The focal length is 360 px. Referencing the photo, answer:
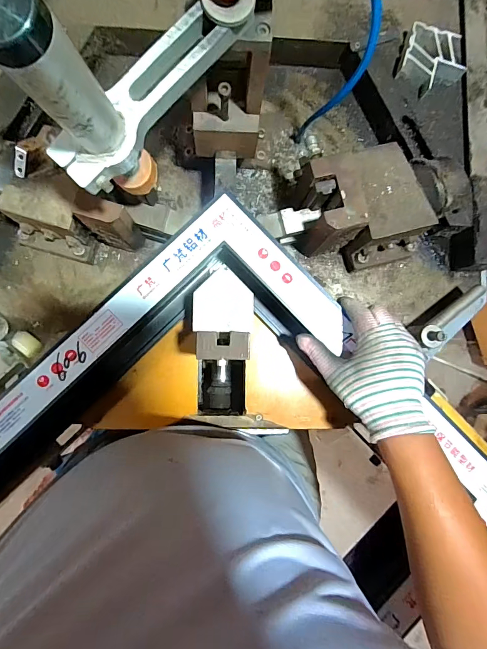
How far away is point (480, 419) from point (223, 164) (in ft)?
4.626

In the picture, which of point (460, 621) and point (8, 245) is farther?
point (8, 245)

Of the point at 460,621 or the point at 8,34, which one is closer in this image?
the point at 8,34

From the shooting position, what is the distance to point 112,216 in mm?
370

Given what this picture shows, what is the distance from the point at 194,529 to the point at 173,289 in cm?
26.1

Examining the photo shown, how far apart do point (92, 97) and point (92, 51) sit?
35.1cm

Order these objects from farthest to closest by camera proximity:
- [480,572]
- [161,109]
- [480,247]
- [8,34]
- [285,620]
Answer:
1. [480,247]
2. [480,572]
3. [161,109]
4. [285,620]
5. [8,34]

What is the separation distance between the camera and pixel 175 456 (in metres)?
0.300

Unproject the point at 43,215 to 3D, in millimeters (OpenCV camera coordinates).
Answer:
(-218, -119, 397)

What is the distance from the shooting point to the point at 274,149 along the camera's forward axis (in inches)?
20.25

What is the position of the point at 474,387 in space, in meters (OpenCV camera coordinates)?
(0.955, 0.260, 1.507)

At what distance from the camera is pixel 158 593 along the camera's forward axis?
19.0 cm

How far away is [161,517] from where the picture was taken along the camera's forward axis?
0.235 meters

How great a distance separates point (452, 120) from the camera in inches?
19.17

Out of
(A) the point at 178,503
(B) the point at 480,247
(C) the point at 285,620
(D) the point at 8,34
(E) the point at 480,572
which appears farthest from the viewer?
(B) the point at 480,247

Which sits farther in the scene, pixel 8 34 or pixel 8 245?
pixel 8 245

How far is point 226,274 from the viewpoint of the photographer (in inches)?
16.97

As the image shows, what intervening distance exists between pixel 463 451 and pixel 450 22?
55.6 cm

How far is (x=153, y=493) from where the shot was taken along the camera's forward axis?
25.7 cm

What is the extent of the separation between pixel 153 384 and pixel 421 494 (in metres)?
0.329

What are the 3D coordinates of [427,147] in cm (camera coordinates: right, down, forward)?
(24.2, -23.2, 47.9)

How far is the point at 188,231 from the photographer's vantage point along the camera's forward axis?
1.386 feet

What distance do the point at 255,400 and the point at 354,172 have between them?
30.1cm
